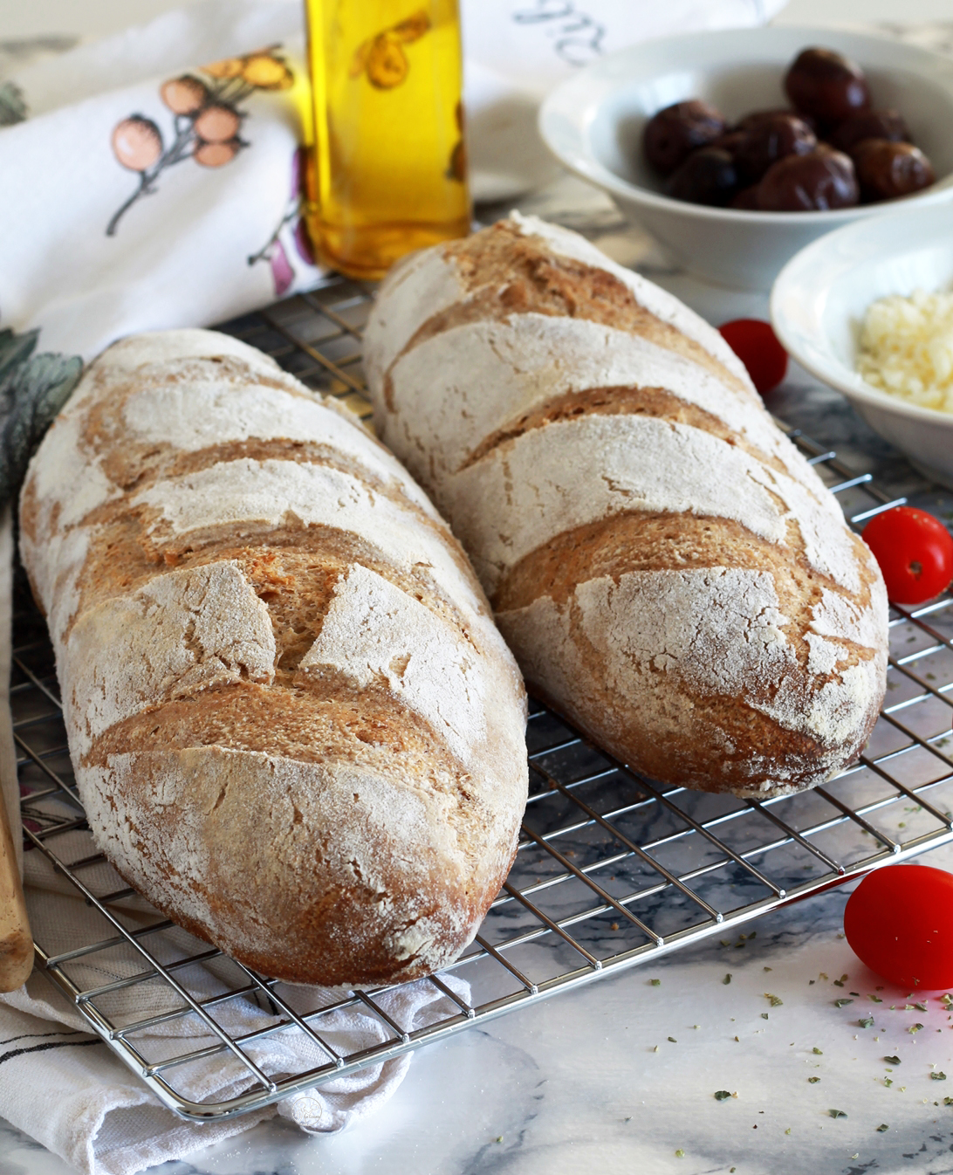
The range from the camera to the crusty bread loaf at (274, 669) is 22 in.
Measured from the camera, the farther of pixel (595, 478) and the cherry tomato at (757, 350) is the cherry tomato at (757, 350).
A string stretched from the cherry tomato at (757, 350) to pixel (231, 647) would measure 10 in.
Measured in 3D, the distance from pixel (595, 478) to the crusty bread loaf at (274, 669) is 5 in.
